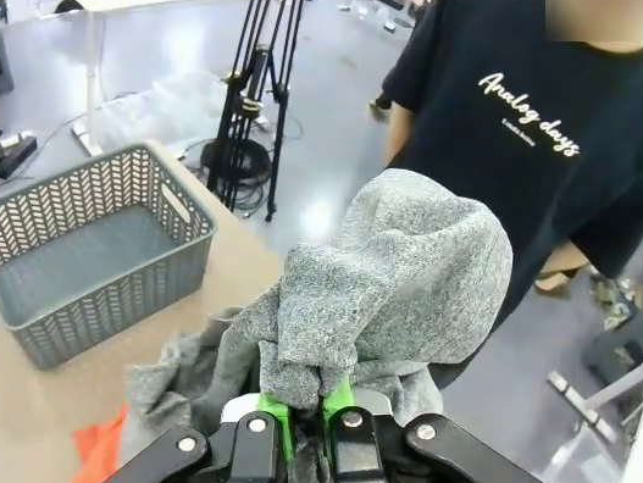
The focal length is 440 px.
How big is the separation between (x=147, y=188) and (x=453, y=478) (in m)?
0.69

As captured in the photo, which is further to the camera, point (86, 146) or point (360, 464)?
point (86, 146)

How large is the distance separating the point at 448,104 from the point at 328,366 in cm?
53.2

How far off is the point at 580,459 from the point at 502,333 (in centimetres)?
70.5

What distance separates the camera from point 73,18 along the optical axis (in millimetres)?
2967

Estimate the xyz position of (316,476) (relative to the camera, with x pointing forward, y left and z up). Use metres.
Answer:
(0.125, 0.001, -0.073)

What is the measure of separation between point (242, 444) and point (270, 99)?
2.86m

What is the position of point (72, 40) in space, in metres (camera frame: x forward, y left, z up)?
(2.709, 1.831, 1.518)

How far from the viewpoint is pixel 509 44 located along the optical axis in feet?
1.57

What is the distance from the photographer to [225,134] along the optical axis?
172.6cm

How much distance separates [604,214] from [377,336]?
1.688 feet

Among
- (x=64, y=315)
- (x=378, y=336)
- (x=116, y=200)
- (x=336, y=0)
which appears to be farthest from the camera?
(x=336, y=0)

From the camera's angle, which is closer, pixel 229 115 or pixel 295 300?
pixel 295 300

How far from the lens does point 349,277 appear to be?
0.408ft

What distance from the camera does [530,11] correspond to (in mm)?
450

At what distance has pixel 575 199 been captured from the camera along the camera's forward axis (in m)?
0.50

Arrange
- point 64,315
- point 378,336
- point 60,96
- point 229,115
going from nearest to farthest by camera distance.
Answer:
point 378,336
point 64,315
point 229,115
point 60,96

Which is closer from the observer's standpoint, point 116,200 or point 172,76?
point 116,200

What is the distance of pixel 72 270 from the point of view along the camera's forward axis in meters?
0.60

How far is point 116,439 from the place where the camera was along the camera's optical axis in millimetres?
422

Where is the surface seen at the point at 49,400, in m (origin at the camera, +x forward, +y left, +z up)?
(0.466, 0.347, -0.198)

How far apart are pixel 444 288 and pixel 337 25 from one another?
4467mm

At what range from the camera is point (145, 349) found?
0.56m
